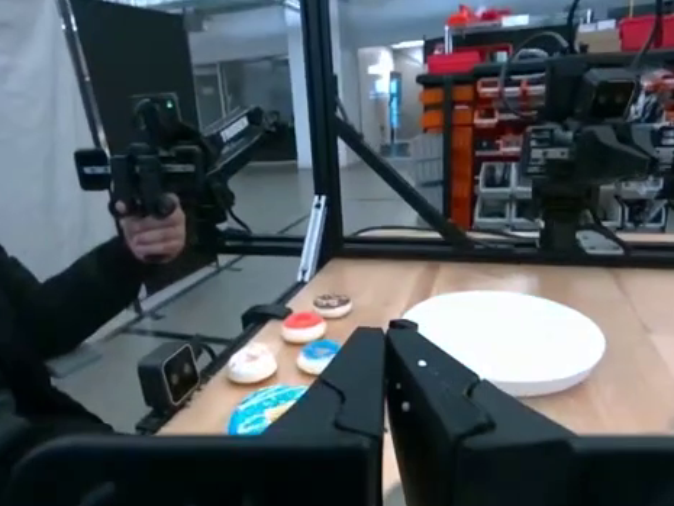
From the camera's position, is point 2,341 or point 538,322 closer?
point 538,322

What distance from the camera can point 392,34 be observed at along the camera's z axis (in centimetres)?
450.4

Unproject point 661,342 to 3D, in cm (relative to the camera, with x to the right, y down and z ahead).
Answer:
(31.9, 8.9, 45.8)

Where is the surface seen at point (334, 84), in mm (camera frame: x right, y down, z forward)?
(-5, -254, 712)

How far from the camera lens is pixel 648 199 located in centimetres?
194.9

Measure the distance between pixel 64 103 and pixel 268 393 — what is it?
2.327 meters

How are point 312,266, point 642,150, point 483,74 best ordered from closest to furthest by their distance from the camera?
1. point 642,150
2. point 312,266
3. point 483,74

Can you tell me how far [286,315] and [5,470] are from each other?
0.429 m

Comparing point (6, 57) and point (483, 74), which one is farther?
point (483, 74)

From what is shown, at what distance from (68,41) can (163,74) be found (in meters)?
0.576

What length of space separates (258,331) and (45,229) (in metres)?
2.026

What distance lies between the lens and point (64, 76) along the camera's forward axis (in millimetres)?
2169

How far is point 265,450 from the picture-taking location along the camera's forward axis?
0.035m

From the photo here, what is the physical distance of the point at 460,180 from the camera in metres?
2.470

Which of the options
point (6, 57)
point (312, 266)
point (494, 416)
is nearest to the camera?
point (494, 416)

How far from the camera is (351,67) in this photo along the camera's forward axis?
4.594 meters

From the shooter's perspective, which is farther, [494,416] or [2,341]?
[2,341]

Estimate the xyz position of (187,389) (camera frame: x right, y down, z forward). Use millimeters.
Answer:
(-133, 121, 414)

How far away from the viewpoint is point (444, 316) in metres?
0.517

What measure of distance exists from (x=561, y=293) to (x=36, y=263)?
2.238 meters

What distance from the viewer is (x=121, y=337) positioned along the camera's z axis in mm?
2392

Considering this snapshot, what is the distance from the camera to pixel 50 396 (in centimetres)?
74.9

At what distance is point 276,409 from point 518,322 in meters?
0.278
